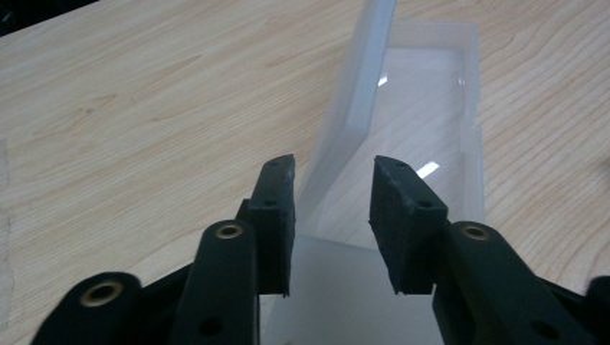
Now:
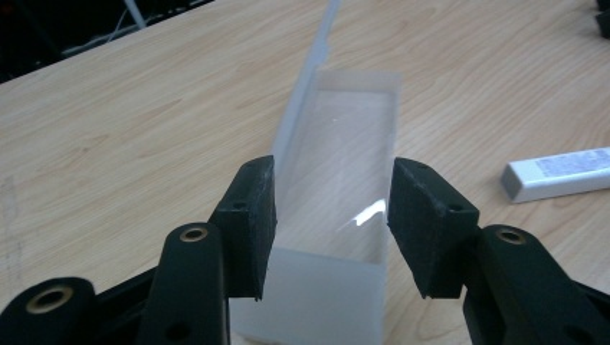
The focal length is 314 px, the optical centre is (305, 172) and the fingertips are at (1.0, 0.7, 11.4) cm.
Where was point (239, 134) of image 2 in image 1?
[271, 96]
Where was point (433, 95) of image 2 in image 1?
[515, 53]
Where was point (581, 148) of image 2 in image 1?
out of view
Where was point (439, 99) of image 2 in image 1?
[523, 59]
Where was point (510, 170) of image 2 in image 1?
out of view
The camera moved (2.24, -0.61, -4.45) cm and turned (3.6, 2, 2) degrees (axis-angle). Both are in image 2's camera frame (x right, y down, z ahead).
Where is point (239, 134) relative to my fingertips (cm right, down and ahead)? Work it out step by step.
Same point in image 1: (271, 96)
Lens distortion: small
With the camera's turn undone = (271, 96) rotated by (-3.6, -2, -2) degrees = (258, 118)
Parallax in x = 258 - 239 = 19 px
Pixels from centre = 258 - 305 = -47 px
Depth = (focal length * move right - pixels from centre * move ahead) / parallax = (314 * 2.24 - (-47) * (-4.45)) / 19 = (703.36 - 209.15) / 19 = 494.21 / 19 = 26.0 cm
Right of the camera = (x - centre x) * depth / focal length = (239 - 305) * 26.0 / 314 = -5.5 cm
Down from the camera = (y - centre y) * depth / focal length = (134 - 172) * 26.0 / 314 = -3.1 cm
Offset = (right, down, depth) - fingertips = (-5.5, -3.1, 26.0) - (1.0, 0.7, 11.4) = (-6.5, -3.8, 14.6) cm
Between the fingers? no
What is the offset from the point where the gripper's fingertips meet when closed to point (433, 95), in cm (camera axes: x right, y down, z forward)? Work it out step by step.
Same point in image 1: (515, 53)
Lens distortion: small
With the camera's turn undone = (515, 53) rotated by (-3.6, -2, -2) degrees = (491, 71)
Parallax in x = 491 - 433 = 58 px
Pixels from centre = 491 - 305 = 186 px
Depth = (focal length * move right - pixels from centre * move ahead) / parallax = (314 * 2.24 - 186 * (-4.45)) / 58 = (703.36 - (-827.7)) / 58 = 1531.06 / 58 = 26.4 cm
Right of the camera ~ 10.9 cm
Down from the camera ~ -6.6 cm
Offset = (right, down, depth) - fingertips = (10.9, -6.6, 26.4) - (1.0, 0.7, 11.4) = (9.9, -7.3, 15.0) cm
Between the fingers? no
